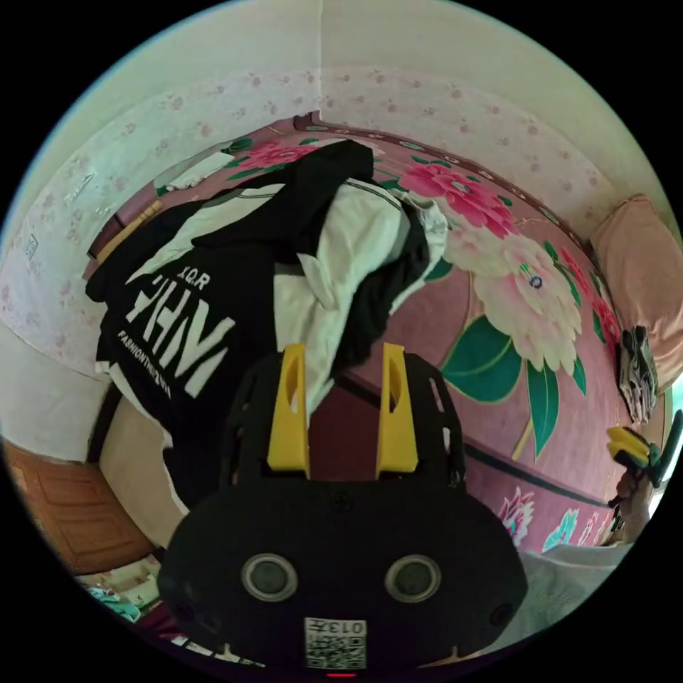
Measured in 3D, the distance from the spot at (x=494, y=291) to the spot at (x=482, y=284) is 3 centimetres.
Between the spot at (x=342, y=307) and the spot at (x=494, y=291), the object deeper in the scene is the spot at (x=494, y=291).
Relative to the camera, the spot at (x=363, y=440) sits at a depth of 24 centimetres.
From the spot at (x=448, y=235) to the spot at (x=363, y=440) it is 51 centimetres.
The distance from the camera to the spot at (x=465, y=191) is 60 centimetres.
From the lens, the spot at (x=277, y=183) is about 39 centimetres away.
